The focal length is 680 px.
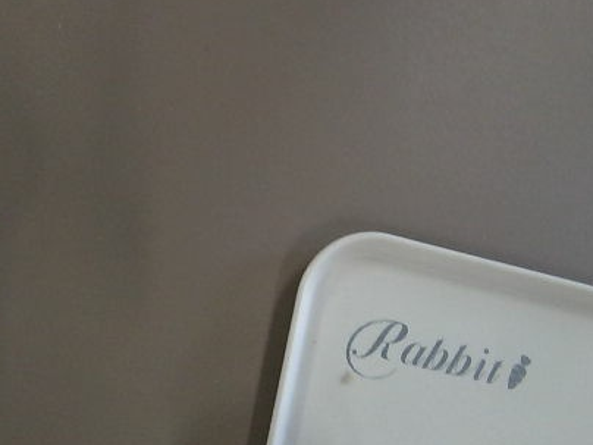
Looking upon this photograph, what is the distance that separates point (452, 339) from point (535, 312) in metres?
0.046

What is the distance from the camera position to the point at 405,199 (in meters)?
0.350

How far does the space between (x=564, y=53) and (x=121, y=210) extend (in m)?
0.250

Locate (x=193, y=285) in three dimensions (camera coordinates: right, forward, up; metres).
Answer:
(-0.049, 0.321, -0.030)

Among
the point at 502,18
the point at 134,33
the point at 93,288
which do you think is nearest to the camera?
the point at 93,288

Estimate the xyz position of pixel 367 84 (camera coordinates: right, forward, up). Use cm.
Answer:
(3.6, 35.7, 7.0)

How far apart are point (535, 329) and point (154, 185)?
202mm

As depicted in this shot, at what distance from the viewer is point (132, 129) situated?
329mm

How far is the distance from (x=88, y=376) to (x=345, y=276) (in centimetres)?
13.0

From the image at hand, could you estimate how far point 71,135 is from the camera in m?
0.322

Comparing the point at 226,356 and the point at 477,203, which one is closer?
the point at 226,356

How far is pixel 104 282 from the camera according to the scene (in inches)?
12.33

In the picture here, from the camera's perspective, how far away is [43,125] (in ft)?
1.051

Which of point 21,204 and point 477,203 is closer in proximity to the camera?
point 21,204

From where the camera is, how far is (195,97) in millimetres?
338

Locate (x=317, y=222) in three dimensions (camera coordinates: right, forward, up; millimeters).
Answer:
(10, 339, 0)

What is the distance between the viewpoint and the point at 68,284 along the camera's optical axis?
0.310m

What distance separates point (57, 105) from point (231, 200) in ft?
0.311

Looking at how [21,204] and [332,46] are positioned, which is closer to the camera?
[21,204]

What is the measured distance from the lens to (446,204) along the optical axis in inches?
13.92

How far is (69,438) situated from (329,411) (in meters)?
0.120

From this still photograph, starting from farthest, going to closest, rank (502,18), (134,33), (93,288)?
(502,18) > (134,33) > (93,288)

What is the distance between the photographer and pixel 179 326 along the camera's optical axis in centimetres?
31.6
